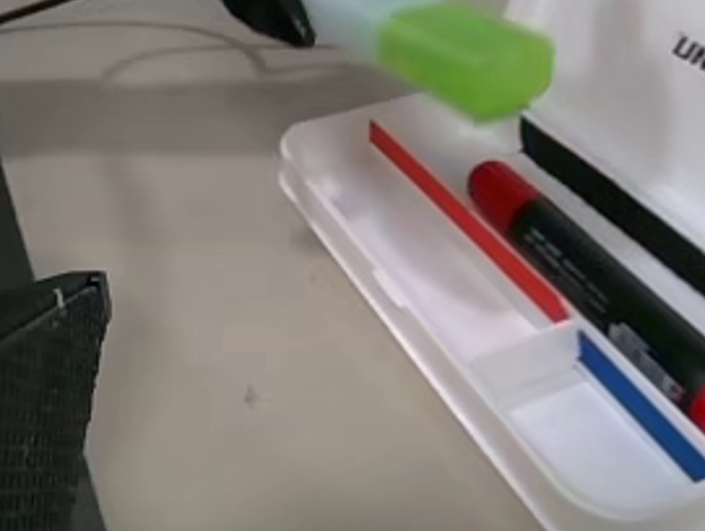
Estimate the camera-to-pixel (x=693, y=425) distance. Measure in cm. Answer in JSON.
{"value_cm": 24.5}
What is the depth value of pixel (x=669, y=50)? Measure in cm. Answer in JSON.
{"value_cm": 31.4}
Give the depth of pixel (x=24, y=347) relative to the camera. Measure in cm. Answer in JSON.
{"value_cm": 8.2}
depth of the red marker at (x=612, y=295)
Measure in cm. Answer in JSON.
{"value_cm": 27.7}
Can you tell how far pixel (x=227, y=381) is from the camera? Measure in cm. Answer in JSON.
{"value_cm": 28.3}
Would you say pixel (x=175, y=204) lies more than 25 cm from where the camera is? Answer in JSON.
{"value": true}
